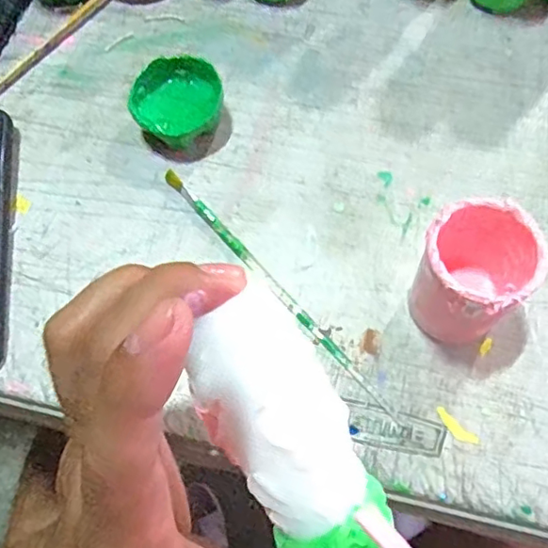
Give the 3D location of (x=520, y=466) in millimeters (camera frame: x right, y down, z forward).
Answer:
(116, 90, 270)

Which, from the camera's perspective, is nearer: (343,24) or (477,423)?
(477,423)

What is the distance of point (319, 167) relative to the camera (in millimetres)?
344

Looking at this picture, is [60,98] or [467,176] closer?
[467,176]

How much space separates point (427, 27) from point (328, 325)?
229mm

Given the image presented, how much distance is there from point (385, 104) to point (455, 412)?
0.194 metres

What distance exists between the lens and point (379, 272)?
0.314 meters

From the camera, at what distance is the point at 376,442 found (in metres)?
0.277

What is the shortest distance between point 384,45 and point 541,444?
0.266 metres

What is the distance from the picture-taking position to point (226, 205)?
33.2 centimetres

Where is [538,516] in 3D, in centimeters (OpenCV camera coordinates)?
(12.0, 11.0, 26.2)

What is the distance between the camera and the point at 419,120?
1.174ft

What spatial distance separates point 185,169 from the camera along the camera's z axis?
344 mm

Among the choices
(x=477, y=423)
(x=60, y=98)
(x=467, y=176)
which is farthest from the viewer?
(x=60, y=98)

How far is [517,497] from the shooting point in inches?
10.45

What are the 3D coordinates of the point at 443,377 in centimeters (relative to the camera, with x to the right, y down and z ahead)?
(8.5, 5.2, 28.8)

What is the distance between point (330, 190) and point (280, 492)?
19.2cm

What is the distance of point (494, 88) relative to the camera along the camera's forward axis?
36.8 centimetres

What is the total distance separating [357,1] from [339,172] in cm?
15.0

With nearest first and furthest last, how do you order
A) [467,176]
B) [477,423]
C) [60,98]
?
[477,423] → [467,176] → [60,98]

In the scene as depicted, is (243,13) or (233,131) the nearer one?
(233,131)

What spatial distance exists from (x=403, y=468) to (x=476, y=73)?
254mm

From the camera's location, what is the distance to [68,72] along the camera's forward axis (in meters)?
0.384
